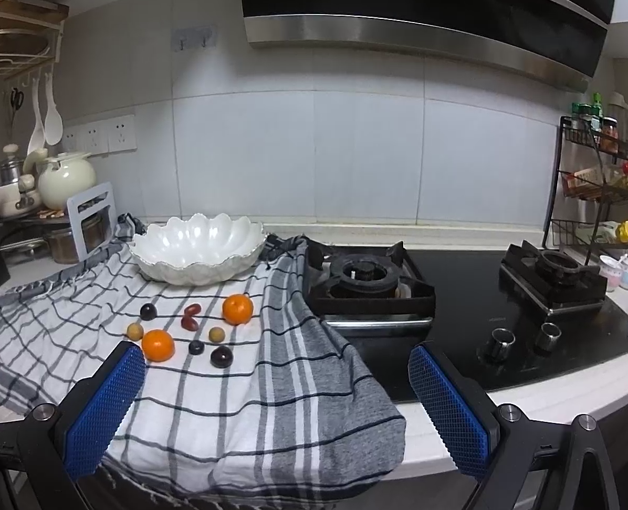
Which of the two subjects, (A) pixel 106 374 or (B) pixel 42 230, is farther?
(B) pixel 42 230

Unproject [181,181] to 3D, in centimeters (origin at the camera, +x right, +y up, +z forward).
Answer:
(-32.3, 18.2, 73.2)

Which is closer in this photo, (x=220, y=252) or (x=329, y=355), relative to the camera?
(x=329, y=355)

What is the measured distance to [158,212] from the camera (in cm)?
76.4

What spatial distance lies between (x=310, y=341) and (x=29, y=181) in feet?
2.143

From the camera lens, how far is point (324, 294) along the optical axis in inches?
18.83

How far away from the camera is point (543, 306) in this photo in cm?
49.7

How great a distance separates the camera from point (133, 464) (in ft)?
0.815

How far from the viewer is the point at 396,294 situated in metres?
0.523

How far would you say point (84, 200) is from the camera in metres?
0.581

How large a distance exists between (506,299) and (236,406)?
512mm

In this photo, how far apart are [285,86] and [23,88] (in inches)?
27.68

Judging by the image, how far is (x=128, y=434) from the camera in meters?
0.263

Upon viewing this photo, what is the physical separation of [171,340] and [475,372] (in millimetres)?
409

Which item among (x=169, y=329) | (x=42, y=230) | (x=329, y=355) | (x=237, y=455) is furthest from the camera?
(x=42, y=230)

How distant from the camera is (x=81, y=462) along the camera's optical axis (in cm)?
5.7

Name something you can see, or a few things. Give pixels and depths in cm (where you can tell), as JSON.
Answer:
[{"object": "spice rack", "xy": [608, 184]}, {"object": "gas hob", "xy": [369, 279], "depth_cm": 54.0}]

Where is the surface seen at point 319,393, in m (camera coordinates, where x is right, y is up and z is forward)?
(0.009, -0.155, 0.340)
